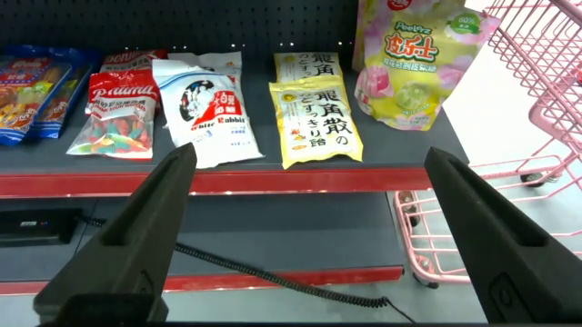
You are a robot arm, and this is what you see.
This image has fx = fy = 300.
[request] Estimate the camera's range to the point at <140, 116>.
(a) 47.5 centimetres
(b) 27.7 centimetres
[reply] (a)
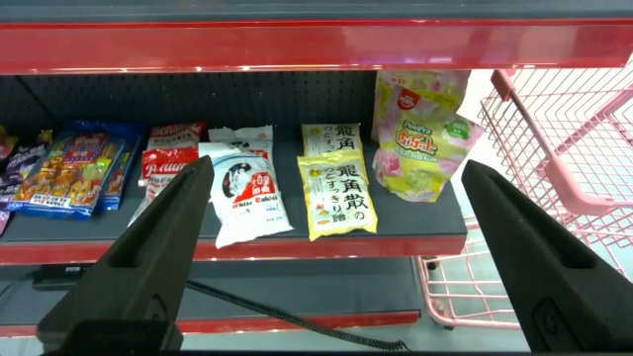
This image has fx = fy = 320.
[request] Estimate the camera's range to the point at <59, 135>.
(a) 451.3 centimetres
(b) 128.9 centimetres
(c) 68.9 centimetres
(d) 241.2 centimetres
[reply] (c)
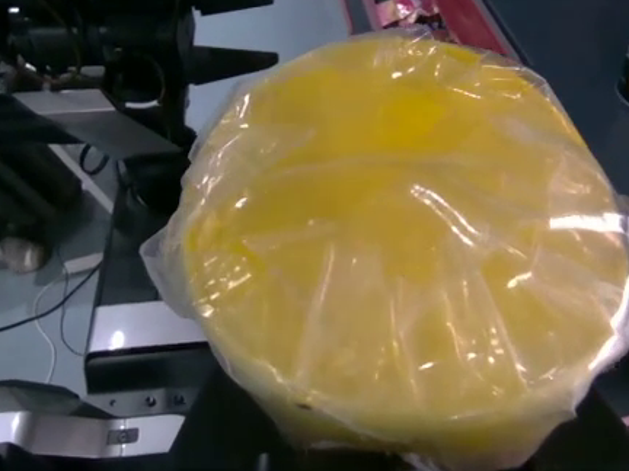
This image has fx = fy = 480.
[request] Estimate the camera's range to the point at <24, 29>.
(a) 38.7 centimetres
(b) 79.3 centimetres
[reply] (a)
